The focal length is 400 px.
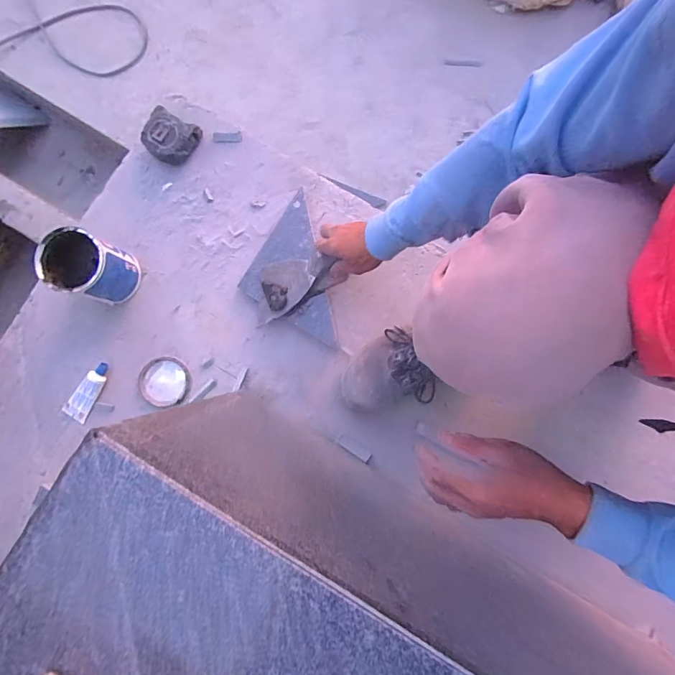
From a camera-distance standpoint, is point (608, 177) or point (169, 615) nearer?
point (169, 615)

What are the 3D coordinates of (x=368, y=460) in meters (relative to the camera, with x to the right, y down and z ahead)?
(0.051, 0.205, 0.667)

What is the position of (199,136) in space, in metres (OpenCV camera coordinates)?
(-0.251, -0.366, 0.733)

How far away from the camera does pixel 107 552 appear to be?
26.3 centimetres

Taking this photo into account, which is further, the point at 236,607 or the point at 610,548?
the point at 610,548

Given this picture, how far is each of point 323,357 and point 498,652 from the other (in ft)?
1.549

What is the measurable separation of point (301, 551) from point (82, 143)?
192.1cm

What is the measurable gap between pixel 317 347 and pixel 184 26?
1474 mm

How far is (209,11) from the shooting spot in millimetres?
1461

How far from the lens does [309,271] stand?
67.1cm

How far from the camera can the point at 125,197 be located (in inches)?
29.64

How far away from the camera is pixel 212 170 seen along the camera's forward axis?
29.18 inches

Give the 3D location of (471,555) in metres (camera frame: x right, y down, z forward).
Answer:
(0.185, 0.301, 0.555)

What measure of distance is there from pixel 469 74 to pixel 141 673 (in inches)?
66.32

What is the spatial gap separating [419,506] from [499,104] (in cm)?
137.6

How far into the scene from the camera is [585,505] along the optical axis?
34.3 cm

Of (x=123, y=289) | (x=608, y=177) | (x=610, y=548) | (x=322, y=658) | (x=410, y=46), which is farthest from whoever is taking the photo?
(x=410, y=46)

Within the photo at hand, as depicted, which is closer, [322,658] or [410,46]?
[322,658]

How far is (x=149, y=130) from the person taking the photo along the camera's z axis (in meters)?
0.718

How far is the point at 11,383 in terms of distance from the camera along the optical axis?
0.743 m

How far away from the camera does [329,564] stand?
0.282m

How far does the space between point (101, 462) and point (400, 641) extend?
227 mm

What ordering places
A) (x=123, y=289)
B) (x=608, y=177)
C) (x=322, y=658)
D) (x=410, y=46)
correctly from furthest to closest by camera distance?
(x=410, y=46) → (x=123, y=289) → (x=608, y=177) → (x=322, y=658)
